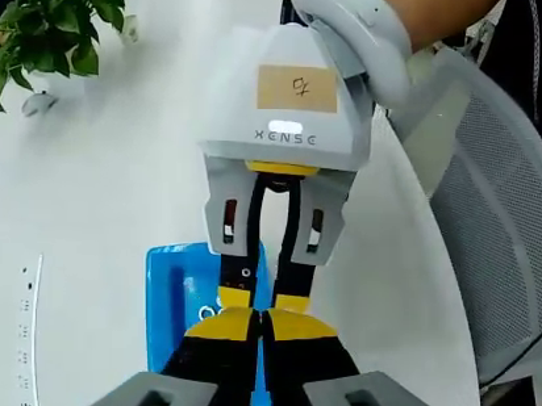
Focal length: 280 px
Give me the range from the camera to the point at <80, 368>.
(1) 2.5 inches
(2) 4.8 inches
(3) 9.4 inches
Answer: (3)
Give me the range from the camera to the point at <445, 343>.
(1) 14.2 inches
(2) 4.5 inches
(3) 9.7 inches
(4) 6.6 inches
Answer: (3)
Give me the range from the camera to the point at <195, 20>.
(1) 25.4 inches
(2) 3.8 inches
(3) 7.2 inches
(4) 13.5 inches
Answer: (1)
